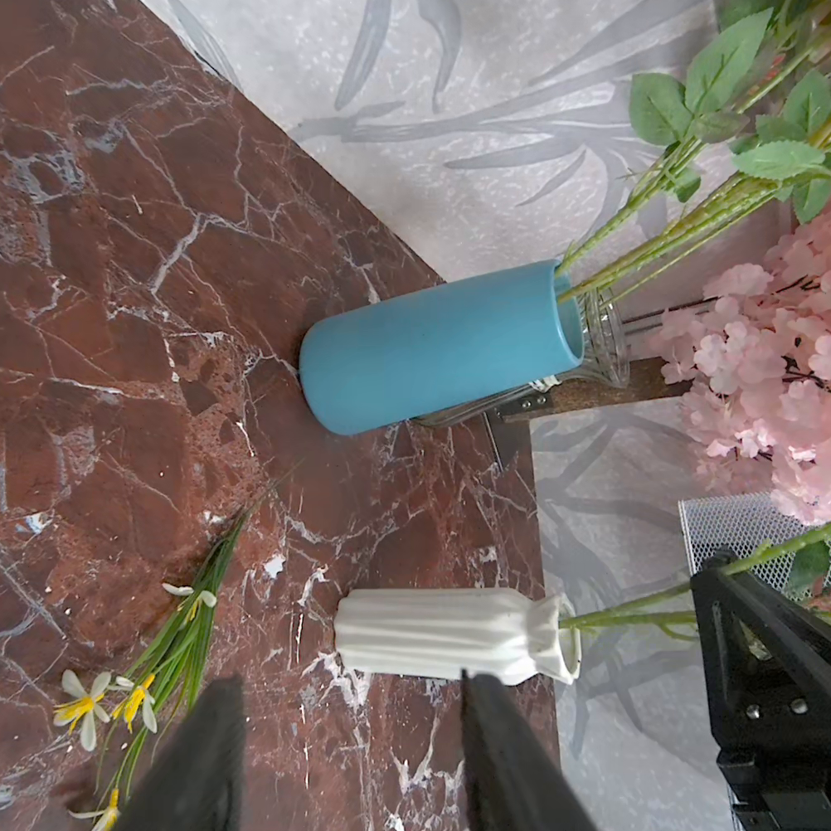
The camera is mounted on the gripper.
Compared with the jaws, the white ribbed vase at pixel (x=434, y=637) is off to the right.
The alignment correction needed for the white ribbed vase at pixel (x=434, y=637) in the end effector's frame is 5.6 cm to the right and 23.0 cm down.
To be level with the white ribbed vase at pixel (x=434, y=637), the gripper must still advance 21.0 cm.
